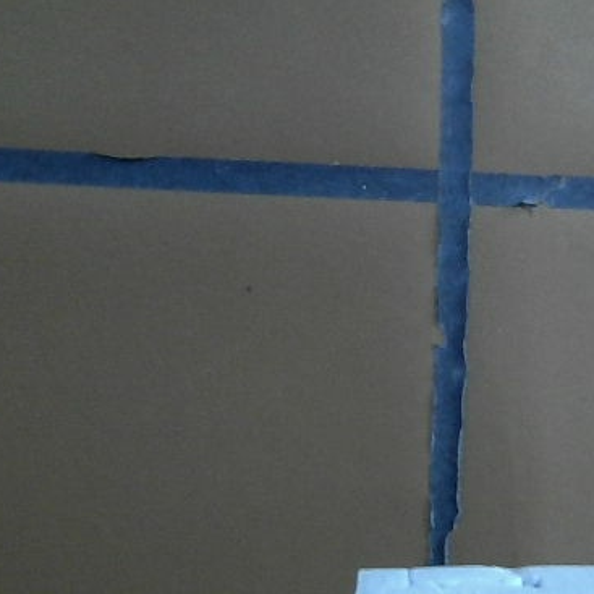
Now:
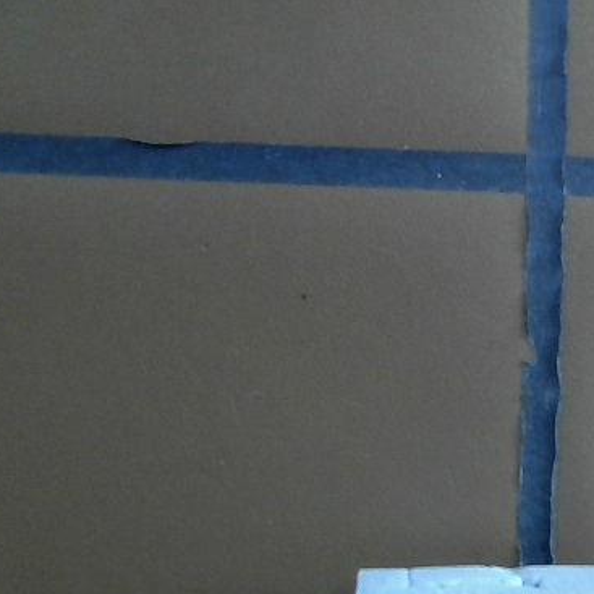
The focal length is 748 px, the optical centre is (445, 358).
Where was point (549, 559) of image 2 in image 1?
[455, 510]
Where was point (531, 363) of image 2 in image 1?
[442, 345]
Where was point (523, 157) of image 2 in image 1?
[436, 172]
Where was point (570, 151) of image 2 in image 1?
[476, 167]
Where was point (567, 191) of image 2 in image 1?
[472, 202]
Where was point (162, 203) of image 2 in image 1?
[127, 208]
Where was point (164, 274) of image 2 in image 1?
[128, 269]
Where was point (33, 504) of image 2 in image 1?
[15, 464]
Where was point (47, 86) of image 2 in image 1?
[28, 108]
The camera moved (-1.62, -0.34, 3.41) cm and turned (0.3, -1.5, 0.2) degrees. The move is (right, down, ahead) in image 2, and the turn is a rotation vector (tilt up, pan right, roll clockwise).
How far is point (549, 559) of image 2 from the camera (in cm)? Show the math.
Match in image 1: (455, 510)
Lens distortion: small
With the camera's turn undone = (455, 510) rotated by (-0.3, 1.5, -0.2) degrees = (475, 514)
Parallax in x = 475 − 549 = -74 px
Pixels from centre = 475 − 445 = 30 px
Depth = (focal length × move right − pixels from centre × move ahead) ÷ parallax = (748 × (-1.62) − 30 × 3.41) ÷ (-74) = (-1211.76 − 102.3) ÷ (-74) = -1314.06 ÷ (-74) = 17.8 cm
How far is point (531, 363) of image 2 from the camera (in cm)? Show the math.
Match in image 1: (442, 345)
Lens distortion: small
With the camera's turn undone = (442, 345) rotated by (-0.3, 1.5, -0.2) degrees = (462, 349)
Parallax in x = 462 − 531 = -69 px
Pixels from centre = 462 − 445 = 17 px
Depth = (focal length × move right − pixels from centre × move ahead) ÷ parallax = (748 × (-1.62) − 17 × 3.41) ÷ (-69) = (-1211.76 − 57.97) ÷ (-69) = -1269.73 ÷ (-69) = 18.4 cm
